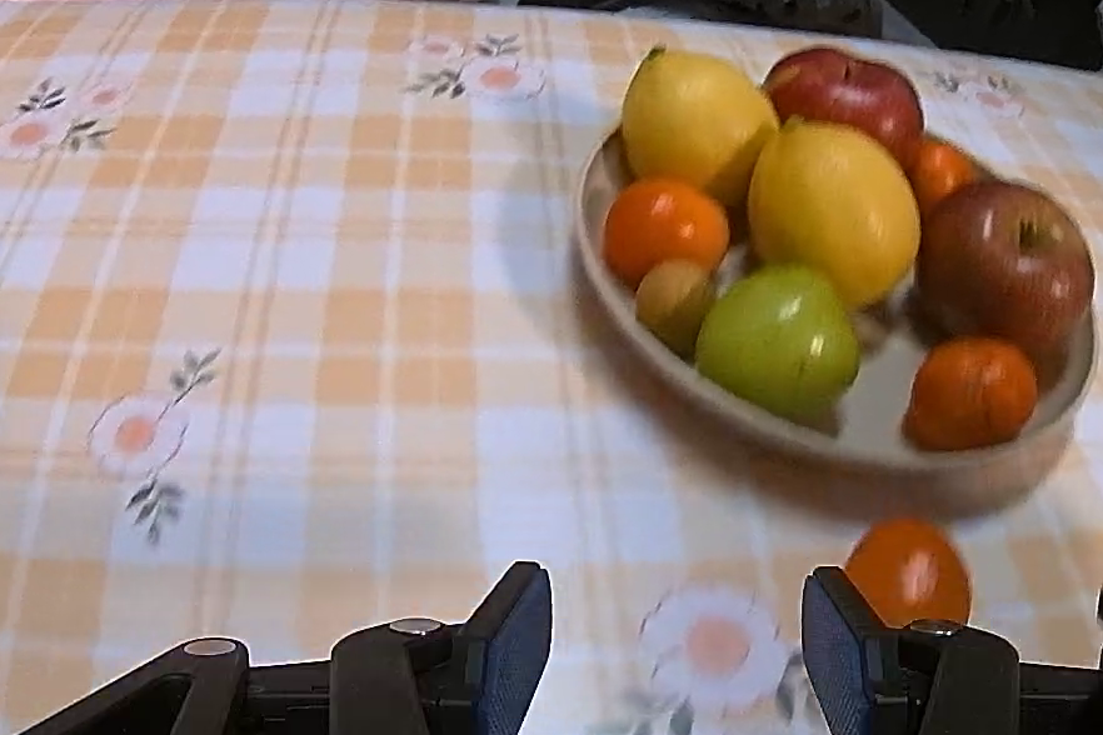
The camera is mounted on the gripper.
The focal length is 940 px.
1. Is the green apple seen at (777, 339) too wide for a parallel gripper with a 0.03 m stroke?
yep
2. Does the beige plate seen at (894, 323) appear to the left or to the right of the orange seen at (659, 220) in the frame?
right
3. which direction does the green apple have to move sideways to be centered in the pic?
left
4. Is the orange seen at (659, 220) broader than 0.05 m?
nope
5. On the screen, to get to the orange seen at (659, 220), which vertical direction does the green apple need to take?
up
